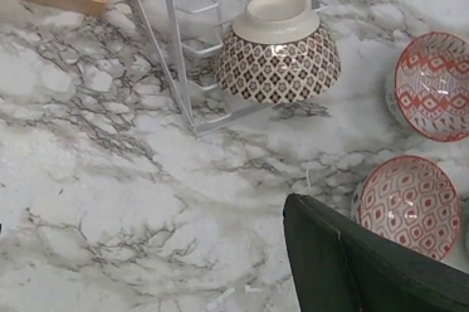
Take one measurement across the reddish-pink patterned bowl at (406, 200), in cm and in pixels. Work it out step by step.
Real size: about 10.6 cm
Opposite edges: (366, 178), (459, 225)
Size in the image = sqrt((459 - 366)^2 + (225 - 178)^2) = 104 px
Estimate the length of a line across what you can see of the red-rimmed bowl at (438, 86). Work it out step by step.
Real size: about 10.7 cm
Opposite edges: (419, 132), (466, 43)
Size in the image = sqrt((466 - 419)^2 + (132 - 43)^2) = 101 px
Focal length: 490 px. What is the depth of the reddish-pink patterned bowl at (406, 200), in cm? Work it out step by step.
Distance from the camera = focal length * real size / size in the image = 490 * 10.6 / 104 = 49.9 cm
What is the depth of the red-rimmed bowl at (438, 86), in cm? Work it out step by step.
Distance from the camera = focal length * real size / size in the image = 490 * 10.7 / 101 = 51.9 cm
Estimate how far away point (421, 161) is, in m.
0.51
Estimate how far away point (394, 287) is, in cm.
8.0
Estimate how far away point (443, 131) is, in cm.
54.3
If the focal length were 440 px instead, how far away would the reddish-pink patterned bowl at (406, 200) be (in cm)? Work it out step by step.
Distance from the camera = focal length * real size / size in the image = 440 * 10.6 / 104 = 44.8 cm
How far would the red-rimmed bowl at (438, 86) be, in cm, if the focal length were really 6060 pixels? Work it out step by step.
Distance from the camera = focal length * real size / size in the image = 6060 * 10.7 / 101 = 642.0 cm
